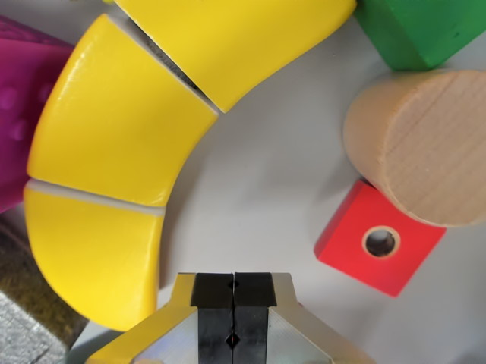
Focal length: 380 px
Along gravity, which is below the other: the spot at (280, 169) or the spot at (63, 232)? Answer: The spot at (280, 169).
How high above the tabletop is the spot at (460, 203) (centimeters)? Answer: 4.3 cm.
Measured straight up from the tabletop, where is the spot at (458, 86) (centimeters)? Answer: 4.3 cm.
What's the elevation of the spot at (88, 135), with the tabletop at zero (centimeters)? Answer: 3.4 cm.
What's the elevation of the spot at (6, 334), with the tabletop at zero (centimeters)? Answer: 2.7 cm.
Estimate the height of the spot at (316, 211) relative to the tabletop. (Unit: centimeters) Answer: 0.0 cm.
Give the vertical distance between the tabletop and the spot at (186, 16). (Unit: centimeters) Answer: 3.4 cm.
